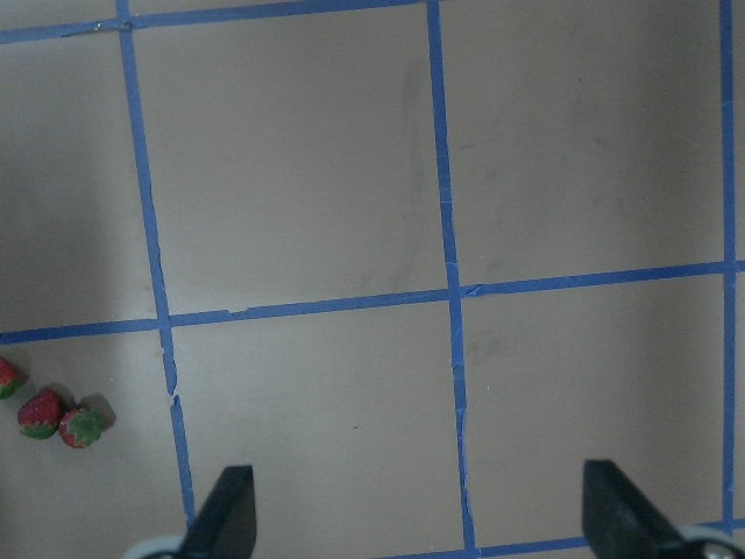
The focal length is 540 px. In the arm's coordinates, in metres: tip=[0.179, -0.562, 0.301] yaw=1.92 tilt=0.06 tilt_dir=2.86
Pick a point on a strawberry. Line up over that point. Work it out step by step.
Strawberry: at (40, 416)
Spot straight below the gripper: (380, 329)
Offset right in the picture: about -0.276 m
Offset up in the picture: about -0.058 m
Picture right, in the arm's axes = (cos(yaw), sin(yaw)) = (cos(1.92), sin(1.92)) = (-0.342, 0.940)
Picture up, in the arm's axes = (-sin(yaw), cos(yaw)) = (-0.940, -0.342)
Move = offset right * picture right + offset up * picture up = -0.276 * (-0.342, 0.940) + (-0.058) * (-0.940, -0.342) = (0.149, -0.240) m
Goal = tip + move = (0.179, -0.562) + (0.149, -0.240) = (0.328, -0.802) m
Length of the move = sqrt(0.149^2 + (-0.240)^2) = 0.282 m
Lined up to begin with (within 0.02 m)? 0.282 >= 0.02, so no
